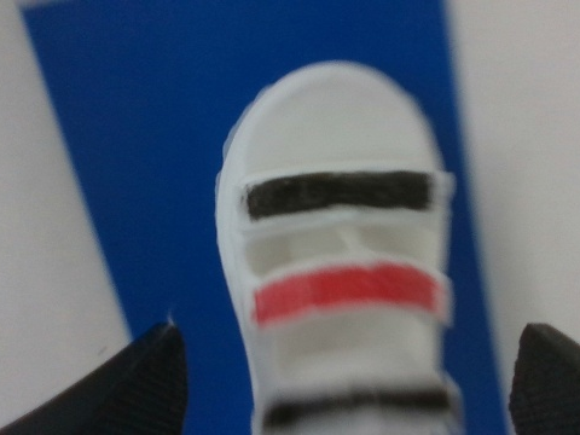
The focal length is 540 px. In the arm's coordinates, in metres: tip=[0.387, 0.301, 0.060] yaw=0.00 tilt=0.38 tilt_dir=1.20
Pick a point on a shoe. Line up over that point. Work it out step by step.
Shoe: pixel (341, 290)
Spot straight below the gripper: (348, 367)
Offset right in the picture ≈ -0.003 m
Offset up in the picture ≈ 0.017 m
Picture right, in the arm's axes = (cos(yaw), sin(yaw)) = (cos(0.00), sin(0.00)) = (1.000, 0.000)
Picture up, in the arm's axes = (-sin(yaw), cos(yaw)) = (0.000, 1.000)
Move = offset right × picture right + offset up × picture up = -0.003 × (1.000, 0.000) + 0.017 × (0.000, 1.000) = (-0.003, 0.017) m
Target = tip + move = (0.387, 0.301) + (-0.003, 0.017) = (0.384, 0.318) m
Distance to move = √((-0.003)² + 0.017²) = 0.017 m
Already lined up (within 0.02 m)? 0.017 < 0.02, so yes
